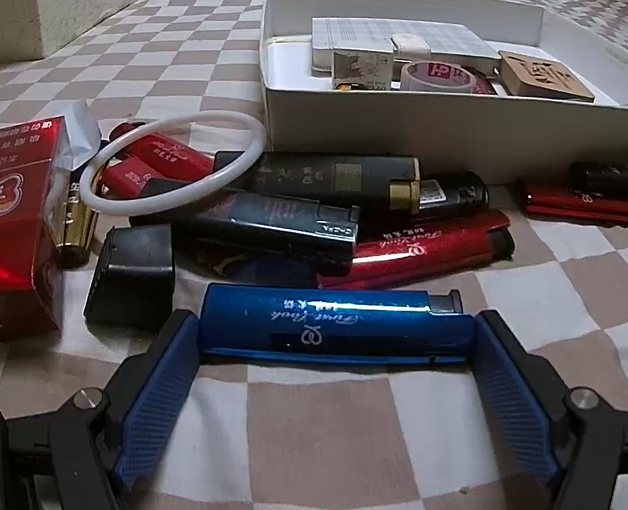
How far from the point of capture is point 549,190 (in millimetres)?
167

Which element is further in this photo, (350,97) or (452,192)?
(452,192)

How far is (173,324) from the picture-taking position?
103mm

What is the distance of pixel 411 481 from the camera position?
0.087m

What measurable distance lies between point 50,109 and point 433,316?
26.4 cm

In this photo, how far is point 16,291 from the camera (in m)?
0.088

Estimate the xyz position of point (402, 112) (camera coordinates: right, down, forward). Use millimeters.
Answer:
(34, -54, 146)

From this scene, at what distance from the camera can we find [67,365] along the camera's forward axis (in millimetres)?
102

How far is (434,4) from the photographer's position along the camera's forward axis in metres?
0.341

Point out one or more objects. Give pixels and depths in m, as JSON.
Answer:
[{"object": "shoebox", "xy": [32, 0], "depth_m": 0.268}, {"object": "white shallow box", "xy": [468, 132], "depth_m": 0.155}, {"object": "blue lighter", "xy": [329, 317], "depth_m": 0.113}]

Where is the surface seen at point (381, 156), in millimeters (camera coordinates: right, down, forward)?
(26, -38, 153)

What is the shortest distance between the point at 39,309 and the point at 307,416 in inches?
3.16

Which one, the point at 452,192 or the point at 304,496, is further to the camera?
the point at 452,192

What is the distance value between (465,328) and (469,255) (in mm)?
40

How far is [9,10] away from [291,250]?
41.6cm

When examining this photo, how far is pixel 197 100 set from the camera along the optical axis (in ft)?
0.767

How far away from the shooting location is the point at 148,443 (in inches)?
3.11

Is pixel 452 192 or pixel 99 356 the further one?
pixel 452 192
